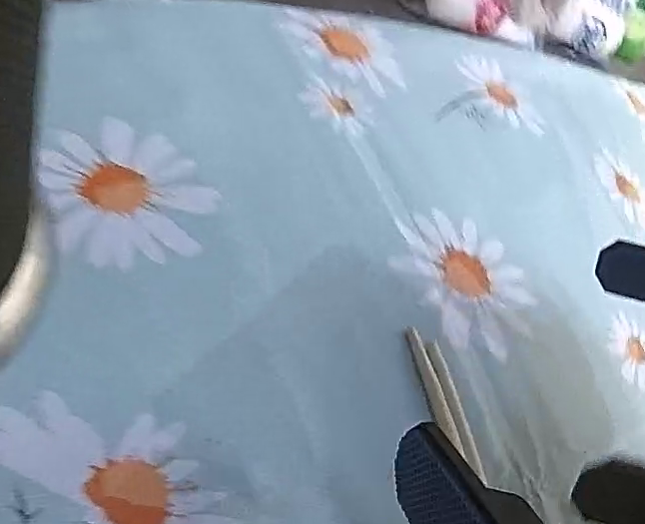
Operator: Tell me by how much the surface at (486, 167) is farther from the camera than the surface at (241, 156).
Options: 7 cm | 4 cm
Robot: 7 cm
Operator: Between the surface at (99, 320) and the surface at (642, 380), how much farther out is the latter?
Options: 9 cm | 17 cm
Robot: 9 cm
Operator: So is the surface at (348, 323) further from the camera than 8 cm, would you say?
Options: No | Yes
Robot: Yes
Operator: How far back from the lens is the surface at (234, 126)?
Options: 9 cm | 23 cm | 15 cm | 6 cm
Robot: 23 cm
